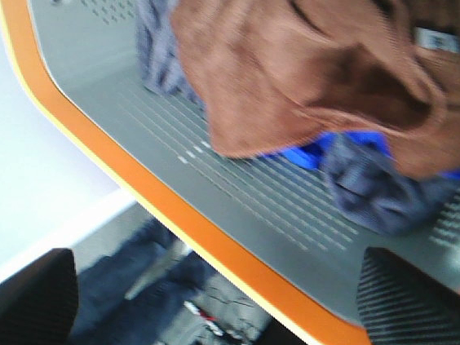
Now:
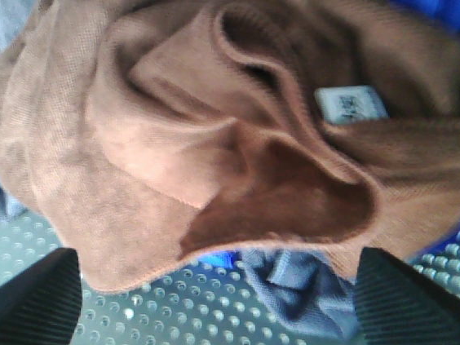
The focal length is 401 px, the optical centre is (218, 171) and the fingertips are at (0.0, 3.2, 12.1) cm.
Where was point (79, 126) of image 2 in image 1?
[246, 24]
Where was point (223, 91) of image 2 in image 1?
[354, 13]
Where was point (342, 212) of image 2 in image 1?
[410, 115]
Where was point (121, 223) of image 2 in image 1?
[249, 107]
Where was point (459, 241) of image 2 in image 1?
out of view
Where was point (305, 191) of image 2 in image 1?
[388, 99]
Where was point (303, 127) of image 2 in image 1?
[402, 45]
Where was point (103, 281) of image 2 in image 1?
[224, 145]
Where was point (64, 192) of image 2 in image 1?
[222, 68]
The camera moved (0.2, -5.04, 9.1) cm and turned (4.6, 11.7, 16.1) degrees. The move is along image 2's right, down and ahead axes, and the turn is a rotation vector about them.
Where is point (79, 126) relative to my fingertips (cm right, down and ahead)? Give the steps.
Same point in image 1: (246, 24)
Lens distortion: small
With the camera's turn undone = (246, 24) rotated by (-4.6, -11.7, -16.1) degrees = (128, 67)
Shift in y = 67 - 126 = -59 px
Pixels from centre = 67 - 171 = -104 px
Depth = (focal length * move down - pixels from centre * move ahead) / shift = (401 * (-5.04) - (-104) * 9.1) / (-59) = (-2021.04 - (-946.4)) / (-59) = -1074.64 / (-59) = 18.2 cm
Right of the camera = (x - centre x) * depth / focal length = (79 - 218) * 18.2 / 401 = -6.3 cm
Down from the camera = (y - centre y) * depth / focal length = (126 - 171) * 18.2 / 401 = -2.0 cm
Offset = (right, down, depth) - fingertips = (-6.3, -2.0, 18.2) - (0.0, 3.2, 12.1) = (-6.3, -5.2, 6.1) cm
Between the fingers? no
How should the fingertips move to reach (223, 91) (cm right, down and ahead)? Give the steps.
Same point in image 1: (354, 13)
Lens distortion: small
With the camera's turn undone = (354, 13) rotated by (-4.6, -11.7, -16.1) degrees = (225, 35)
Shift in y = 35 - 91 = -56 px
Pixels from centre = 35 - 171 = -136 px
Depth = (focal length * move down - pixels from centre * move ahead) / shift = (401 * (-5.04) - (-136) * 9.1) / (-56) = (-2021.04 - (-1237.6)) / (-56) = -783.44 / (-56) = 14.0 cm
Right of the camera = (x - centre x) * depth / focal length = (223 - 218) * 14.0 / 401 = 0.2 cm
Down from the camera = (y - centre y) * depth / focal length = (91 - 171) * 14.0 / 401 = -2.8 cm
Offset = (right, down, depth) - fingertips = (0.2, -2.8, 14.0) - (0.0, 3.2, 12.1) = (0.2, -6.0, 1.9) cm
Between the fingers? no
